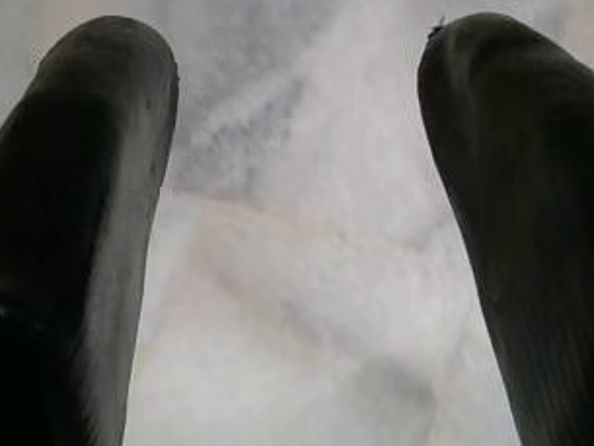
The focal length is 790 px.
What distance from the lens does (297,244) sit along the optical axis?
672 mm

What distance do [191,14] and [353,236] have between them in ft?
0.76

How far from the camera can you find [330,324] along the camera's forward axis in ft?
2.27

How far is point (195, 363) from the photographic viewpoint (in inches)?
26.72

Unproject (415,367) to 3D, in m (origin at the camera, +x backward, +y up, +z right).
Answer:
(-0.711, -0.125, 0.104)

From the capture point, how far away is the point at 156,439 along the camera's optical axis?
68.7cm

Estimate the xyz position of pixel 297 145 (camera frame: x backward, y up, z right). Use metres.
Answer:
(-0.655, 0.067, -0.001)

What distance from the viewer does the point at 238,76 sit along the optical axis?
2.090 feet

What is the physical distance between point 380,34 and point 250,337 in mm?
281

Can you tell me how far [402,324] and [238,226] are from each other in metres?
0.17

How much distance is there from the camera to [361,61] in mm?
651

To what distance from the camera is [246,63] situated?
63.6cm

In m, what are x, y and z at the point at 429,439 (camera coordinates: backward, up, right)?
(-0.727, -0.192, 0.118)

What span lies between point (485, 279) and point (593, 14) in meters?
0.67

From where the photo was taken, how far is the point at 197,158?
0.64 m

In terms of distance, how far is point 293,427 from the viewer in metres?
0.70
